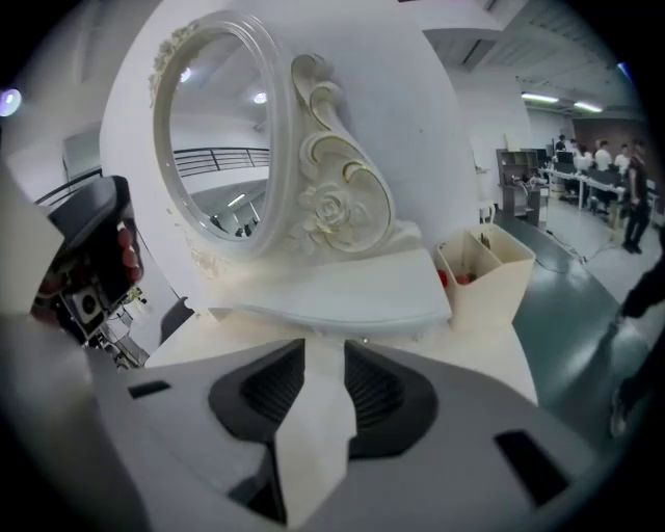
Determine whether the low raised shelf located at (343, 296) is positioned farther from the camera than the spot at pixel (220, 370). Yes.
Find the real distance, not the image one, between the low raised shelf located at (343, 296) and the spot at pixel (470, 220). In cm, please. Best guess: 23.7 centimetres.
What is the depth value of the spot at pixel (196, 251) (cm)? I'd estimate 46.6 centimetres.
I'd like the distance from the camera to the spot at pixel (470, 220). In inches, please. About 7.8 inches.
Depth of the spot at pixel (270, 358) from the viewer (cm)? I'd estimate 7.2 centimetres.
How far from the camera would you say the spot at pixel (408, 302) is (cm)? Around 14.9 centimetres.
